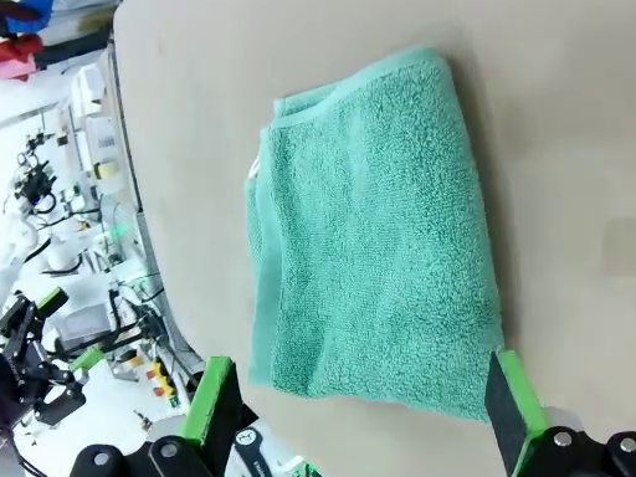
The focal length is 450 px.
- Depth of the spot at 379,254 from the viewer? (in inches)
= 9.0
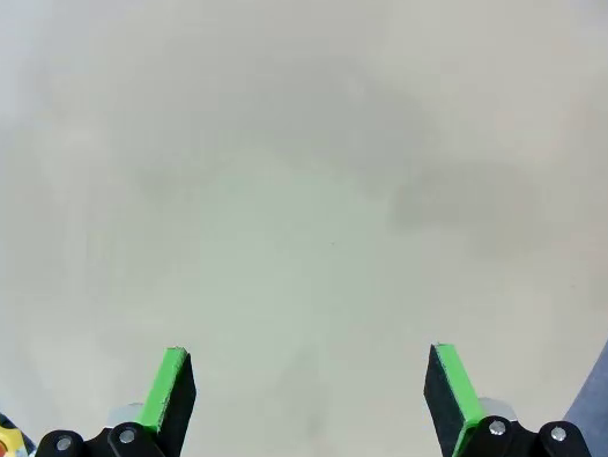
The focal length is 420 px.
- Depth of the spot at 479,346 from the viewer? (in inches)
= 9.4
